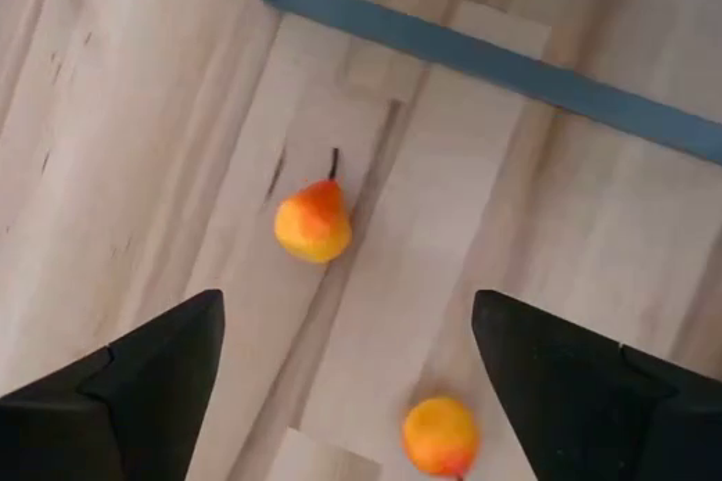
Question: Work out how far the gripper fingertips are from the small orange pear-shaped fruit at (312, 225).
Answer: I estimate 7.4 centimeters.

